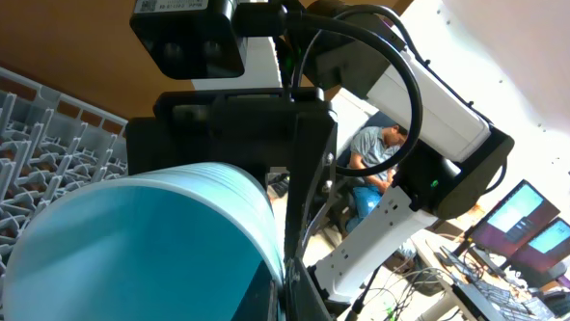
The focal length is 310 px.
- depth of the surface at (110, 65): 59.1 centimetres
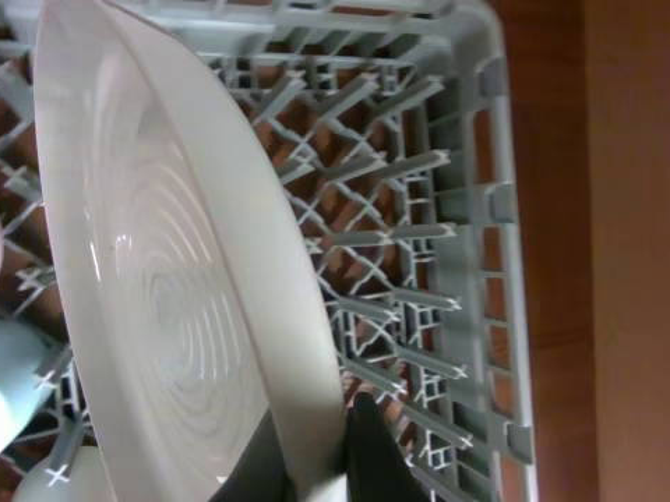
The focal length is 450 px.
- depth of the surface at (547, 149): 50.9 centimetres
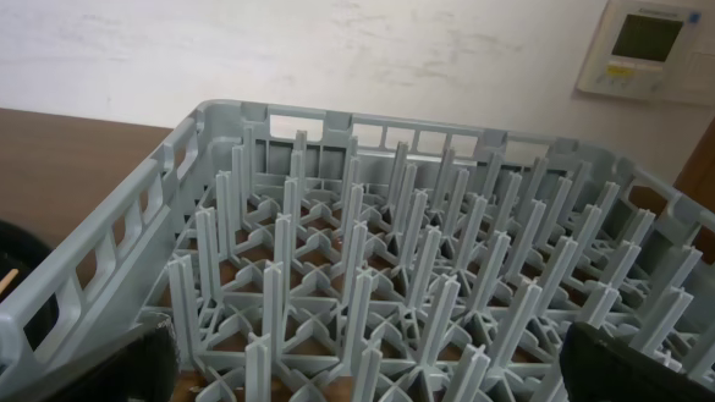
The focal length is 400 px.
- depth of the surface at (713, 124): 61.2 centimetres
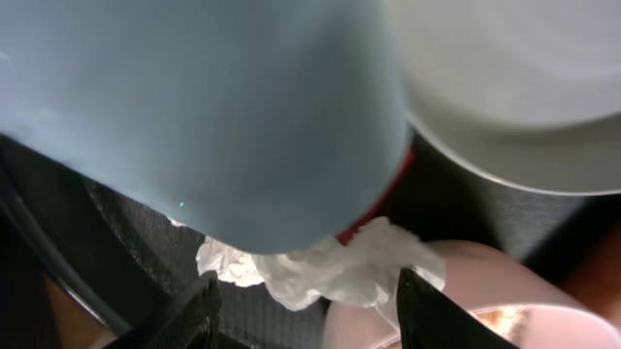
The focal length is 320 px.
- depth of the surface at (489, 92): 10.8 centimetres
